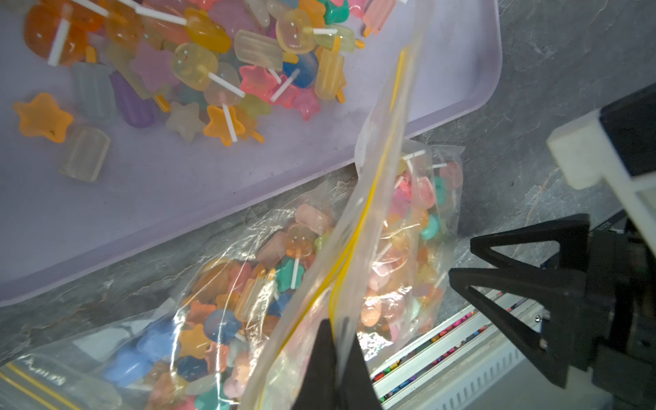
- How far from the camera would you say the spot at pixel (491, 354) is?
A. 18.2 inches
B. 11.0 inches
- B. 11.0 inches
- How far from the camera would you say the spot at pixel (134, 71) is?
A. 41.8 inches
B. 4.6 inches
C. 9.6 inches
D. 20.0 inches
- B. 4.6 inches
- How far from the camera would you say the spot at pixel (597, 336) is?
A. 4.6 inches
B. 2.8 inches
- A. 4.6 inches
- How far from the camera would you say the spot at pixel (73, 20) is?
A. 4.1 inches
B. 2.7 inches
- A. 4.1 inches
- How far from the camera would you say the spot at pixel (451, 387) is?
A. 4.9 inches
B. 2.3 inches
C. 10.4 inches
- C. 10.4 inches
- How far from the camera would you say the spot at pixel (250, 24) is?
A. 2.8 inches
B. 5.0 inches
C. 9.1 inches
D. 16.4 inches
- B. 5.0 inches
